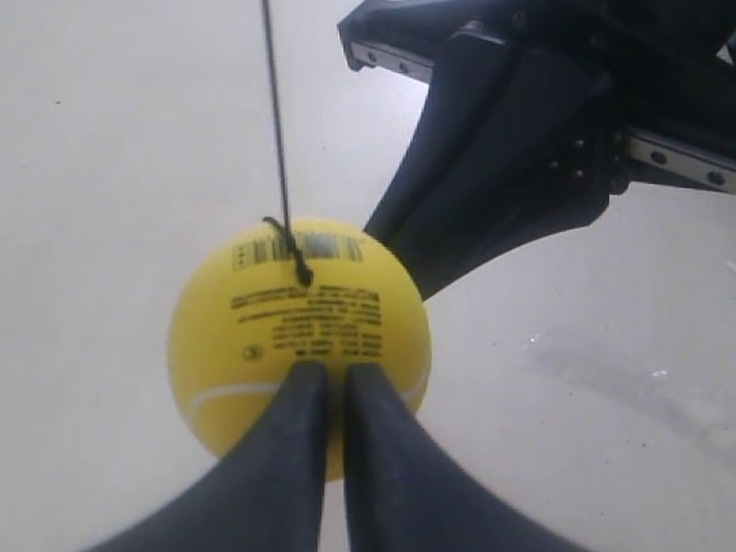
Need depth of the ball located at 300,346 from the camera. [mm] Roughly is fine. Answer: 123
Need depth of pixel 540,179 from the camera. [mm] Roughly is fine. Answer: 173
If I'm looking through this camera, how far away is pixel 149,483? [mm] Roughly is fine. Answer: 308
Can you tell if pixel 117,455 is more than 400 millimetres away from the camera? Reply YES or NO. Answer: NO
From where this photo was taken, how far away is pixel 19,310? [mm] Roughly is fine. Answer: 380
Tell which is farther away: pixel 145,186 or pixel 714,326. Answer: pixel 145,186
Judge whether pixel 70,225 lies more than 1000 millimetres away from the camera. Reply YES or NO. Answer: NO
